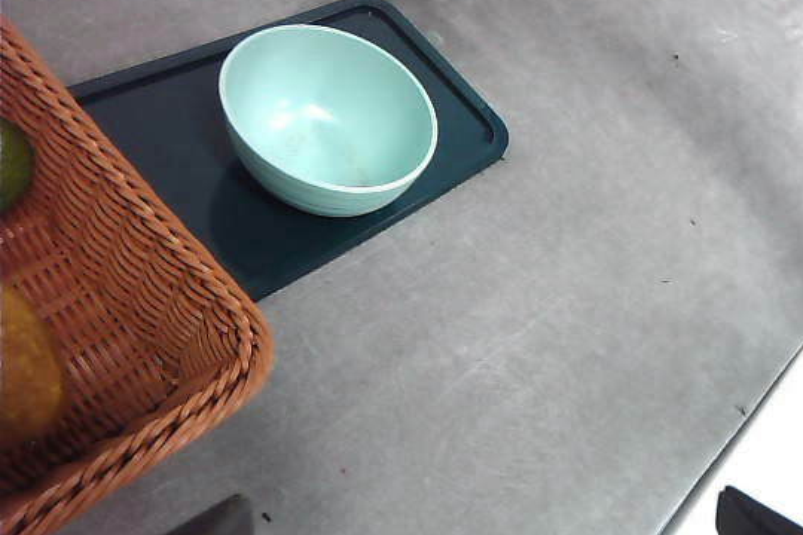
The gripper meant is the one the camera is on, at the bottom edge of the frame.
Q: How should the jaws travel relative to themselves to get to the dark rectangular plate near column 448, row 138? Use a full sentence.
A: Reaching the dark rectangular plate means the fingers travel 1.1 inches to the left, 1.6 inches up and 15.7 inches forward.
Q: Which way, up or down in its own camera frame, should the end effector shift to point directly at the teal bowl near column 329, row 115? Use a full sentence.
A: In image space, the end effector points at the teal bowl after moving up.
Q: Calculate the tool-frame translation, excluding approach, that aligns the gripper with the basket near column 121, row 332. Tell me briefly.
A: You'd move 7.1 inches to the left and 1.5 inches down.
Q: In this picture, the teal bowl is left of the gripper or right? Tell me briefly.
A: The teal bowl is positioned to the gripper's left.
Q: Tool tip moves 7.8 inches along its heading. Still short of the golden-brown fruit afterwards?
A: Nope.
